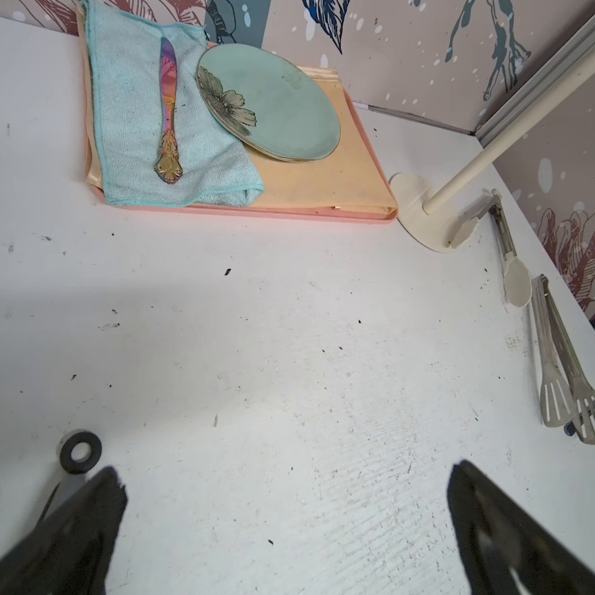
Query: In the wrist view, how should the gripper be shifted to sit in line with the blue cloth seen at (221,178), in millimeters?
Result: 57 mm to the left / 33 mm up
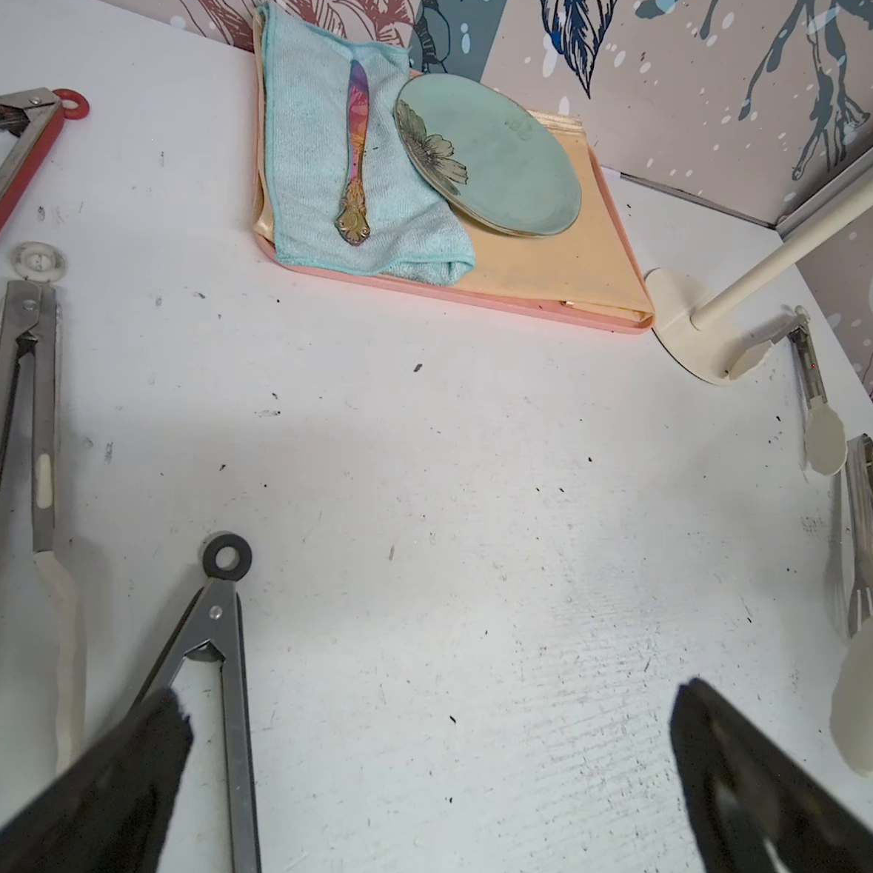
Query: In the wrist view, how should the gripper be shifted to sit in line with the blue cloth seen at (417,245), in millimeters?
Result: 2 mm to the left / 34 mm up
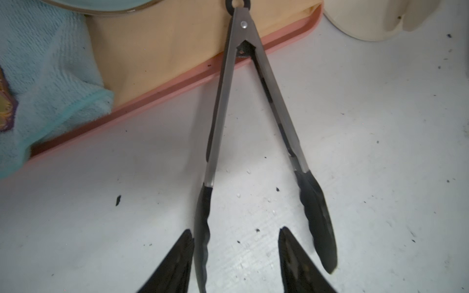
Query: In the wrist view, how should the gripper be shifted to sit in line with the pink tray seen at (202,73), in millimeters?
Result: 30 mm to the left / 72 mm up
